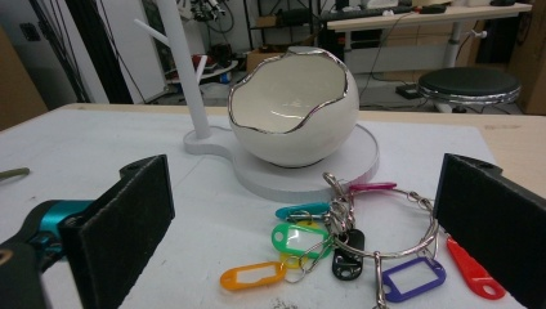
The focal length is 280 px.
Query: Please compute the straight-line distance between the point at (414, 31) and the white eggshell-shaped bowl at (292, 110). Measure in millimeters.
Result: Roughly 2096 mm in a straight line.
Query: Please compute the straight-line distance between the point at (365, 264) and the point at (113, 71). Measure in millimeters.
Result: Roughly 1642 mm in a straight line.
Query: Please compute the straight-line distance between the point at (367, 48) and the point at (71, 291). Measure in millimeters.
Result: Roughly 2272 mm in a straight line.
Query: Please compute the straight-line distance between the point at (394, 223) and the point at (224, 204). Measure in millimeters.
Result: Roughly 157 mm in a straight line.
Query: Is the gap between the camera and the white eggshell-shaped bowl at (292, 110) smaller than 200 mm?
Result: No.
Query: Does the point at (367, 48) sit beyond the 4000 mm mark from the camera?
Result: No.
